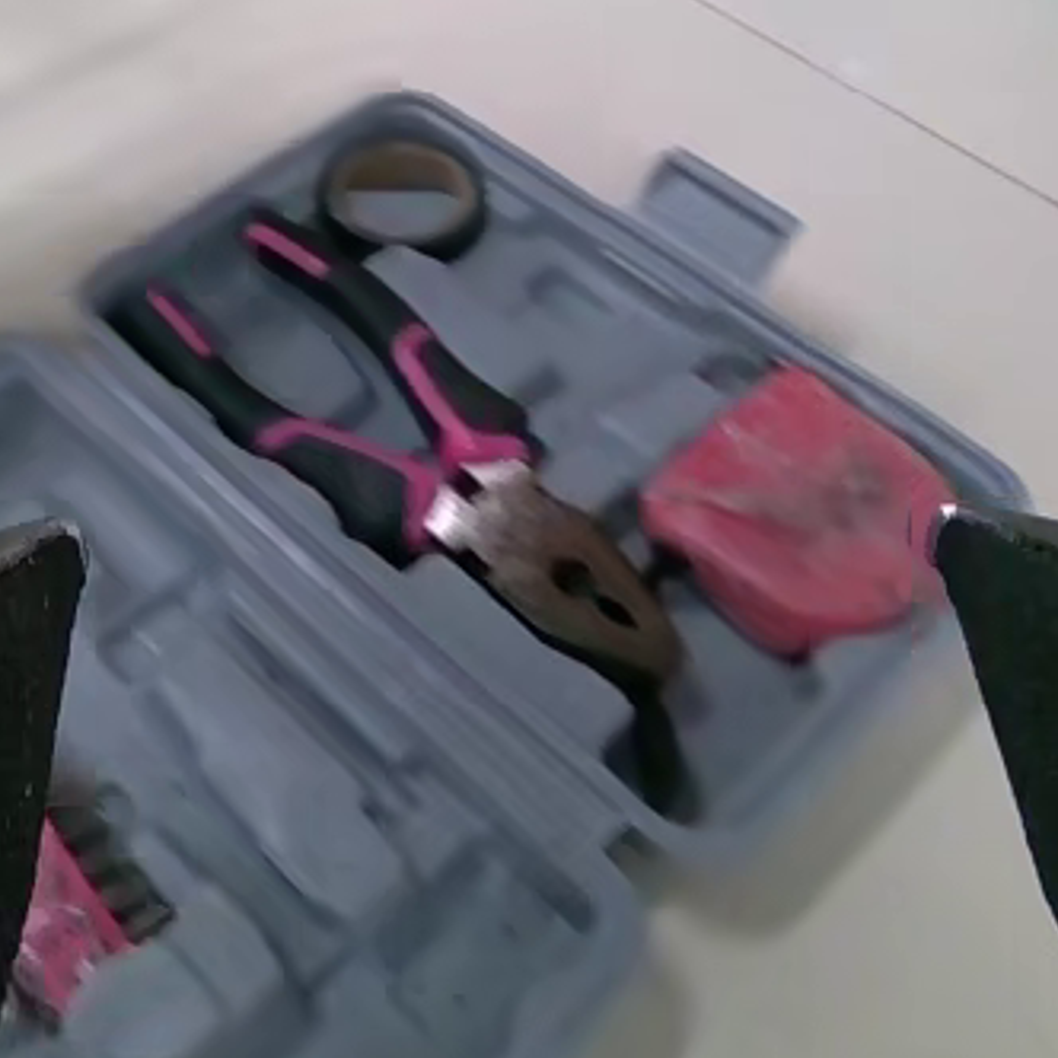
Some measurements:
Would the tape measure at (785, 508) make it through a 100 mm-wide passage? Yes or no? Yes.
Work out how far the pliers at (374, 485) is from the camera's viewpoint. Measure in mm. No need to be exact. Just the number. 273
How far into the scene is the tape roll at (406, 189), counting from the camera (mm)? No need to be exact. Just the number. 342
